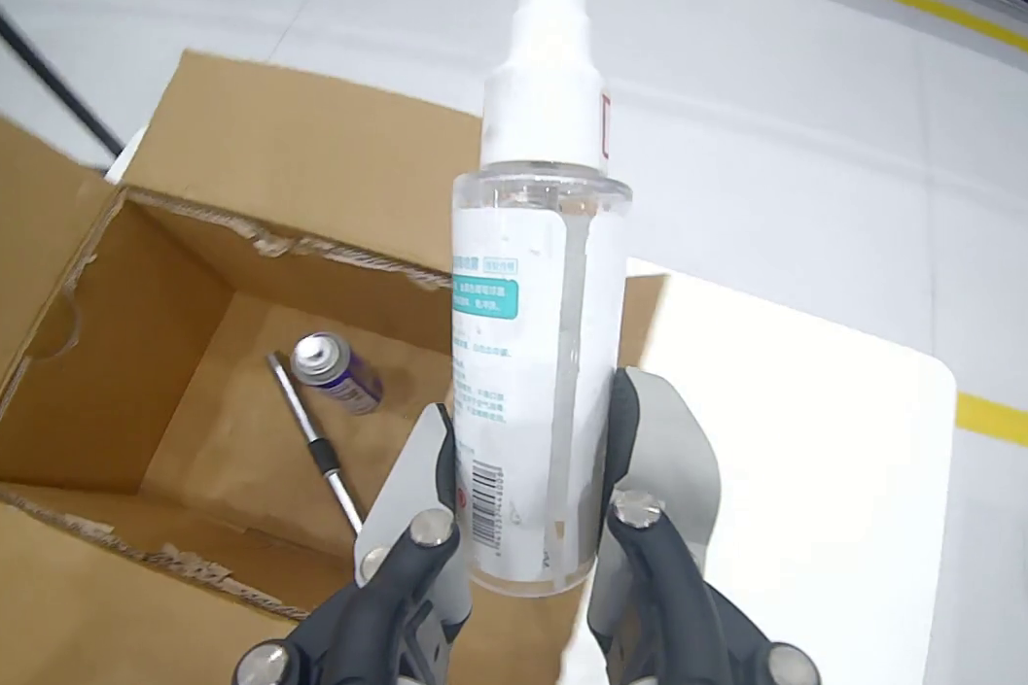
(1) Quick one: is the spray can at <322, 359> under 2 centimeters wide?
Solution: nope
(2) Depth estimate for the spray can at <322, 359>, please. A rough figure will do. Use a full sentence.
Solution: The photo places the spray can at <322, 359> at a depth of 36 centimeters.
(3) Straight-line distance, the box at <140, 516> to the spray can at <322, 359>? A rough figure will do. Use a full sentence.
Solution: Between the box at <140, 516> and the spray can at <322, 359>, the distance is 18 centimeters.
